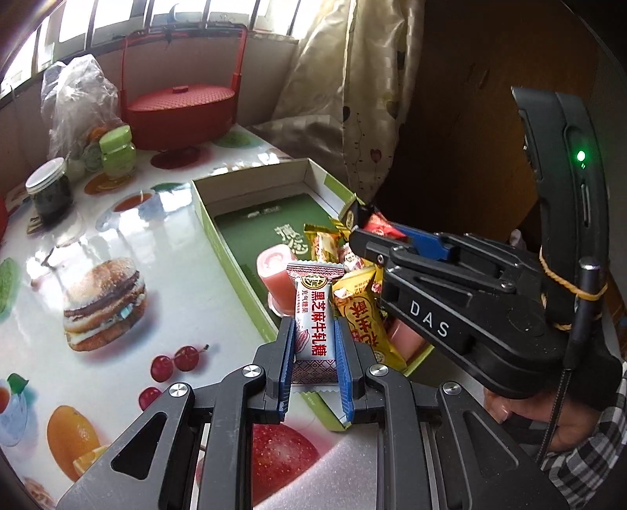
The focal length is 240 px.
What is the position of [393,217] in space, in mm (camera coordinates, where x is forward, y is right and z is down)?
(926, 332, -185)

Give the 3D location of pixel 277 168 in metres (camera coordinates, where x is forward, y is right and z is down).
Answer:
(0.262, -0.040, -0.110)

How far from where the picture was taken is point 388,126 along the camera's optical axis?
55.3 centimetres

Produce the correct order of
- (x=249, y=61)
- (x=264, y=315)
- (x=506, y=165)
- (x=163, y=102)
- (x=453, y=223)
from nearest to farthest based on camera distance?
(x=264, y=315) < (x=163, y=102) < (x=249, y=61) < (x=506, y=165) < (x=453, y=223)

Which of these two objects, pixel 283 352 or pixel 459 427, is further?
pixel 283 352

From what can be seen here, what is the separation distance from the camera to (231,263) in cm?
16.1

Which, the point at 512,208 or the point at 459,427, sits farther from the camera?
the point at 512,208

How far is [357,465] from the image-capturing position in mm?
116

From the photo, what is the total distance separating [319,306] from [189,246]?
5.84 inches

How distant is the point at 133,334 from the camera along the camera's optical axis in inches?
5.48

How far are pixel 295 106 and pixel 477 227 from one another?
771mm

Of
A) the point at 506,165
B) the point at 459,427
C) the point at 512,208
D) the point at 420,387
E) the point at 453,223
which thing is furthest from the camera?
the point at 453,223

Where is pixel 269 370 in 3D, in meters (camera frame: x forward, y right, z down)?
(0.079, -0.015, 0.038)

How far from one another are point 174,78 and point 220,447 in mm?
630

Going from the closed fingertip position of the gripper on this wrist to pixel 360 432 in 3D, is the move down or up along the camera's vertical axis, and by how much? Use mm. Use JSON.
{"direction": "down", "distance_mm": 81}

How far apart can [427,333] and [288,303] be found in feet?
0.306

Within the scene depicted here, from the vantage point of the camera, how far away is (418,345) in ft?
0.510

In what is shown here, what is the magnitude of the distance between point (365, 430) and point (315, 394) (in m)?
0.055

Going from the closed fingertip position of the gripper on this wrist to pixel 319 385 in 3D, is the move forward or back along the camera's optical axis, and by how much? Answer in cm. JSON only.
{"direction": "back", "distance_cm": 2.9}

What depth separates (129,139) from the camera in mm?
225

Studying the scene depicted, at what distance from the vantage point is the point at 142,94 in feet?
1.066

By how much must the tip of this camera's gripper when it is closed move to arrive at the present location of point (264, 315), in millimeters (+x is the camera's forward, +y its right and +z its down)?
(9, -28, -4)

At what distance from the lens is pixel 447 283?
3.30 inches

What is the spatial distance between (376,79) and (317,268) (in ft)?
2.022

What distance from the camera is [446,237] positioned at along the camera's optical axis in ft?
0.465

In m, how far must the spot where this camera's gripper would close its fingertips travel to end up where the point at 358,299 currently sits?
0.042
